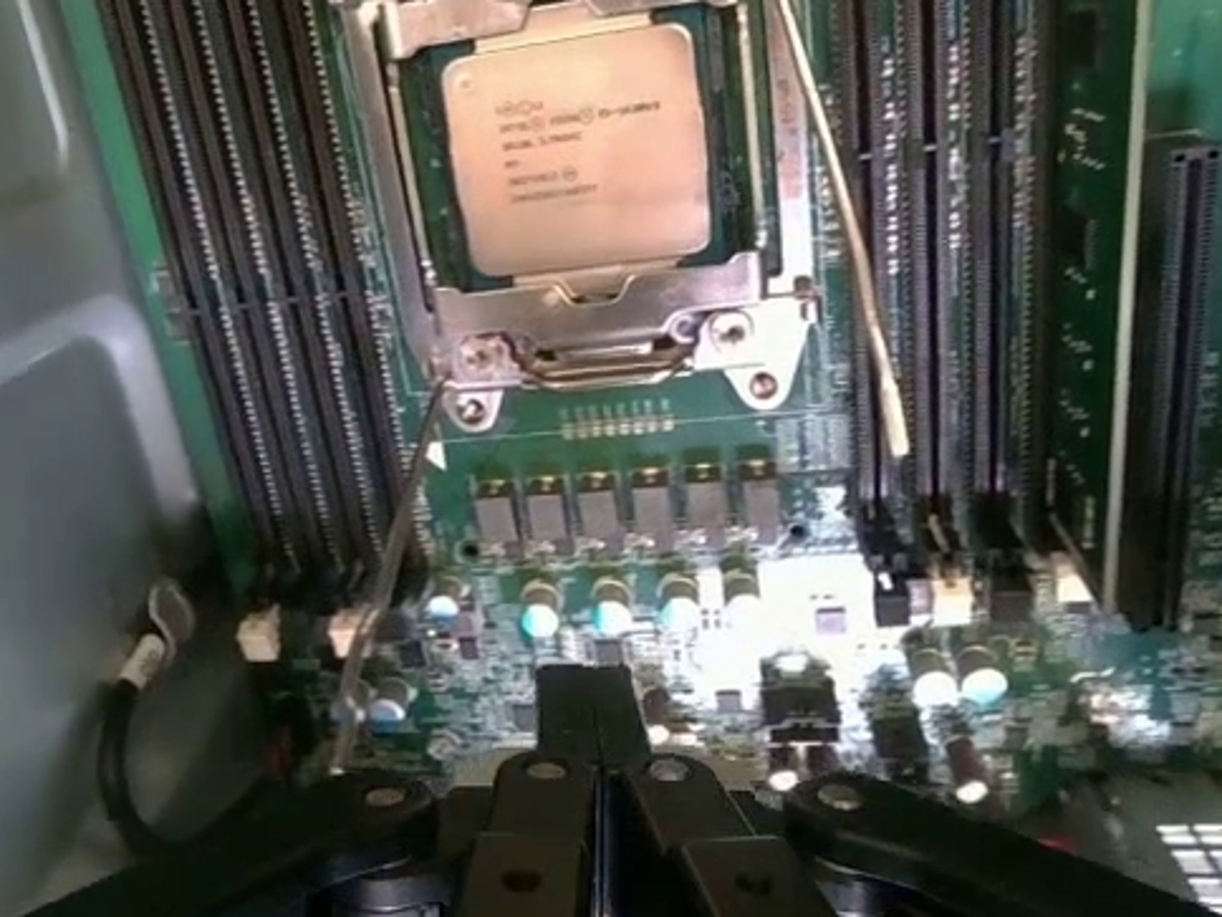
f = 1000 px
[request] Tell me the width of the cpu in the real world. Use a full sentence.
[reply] The physical width of the cpu comes out to 4.4 cm.
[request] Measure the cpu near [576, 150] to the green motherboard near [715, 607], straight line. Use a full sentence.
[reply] Going straight from the cpu to the green motherboard covers 9.8 cm.
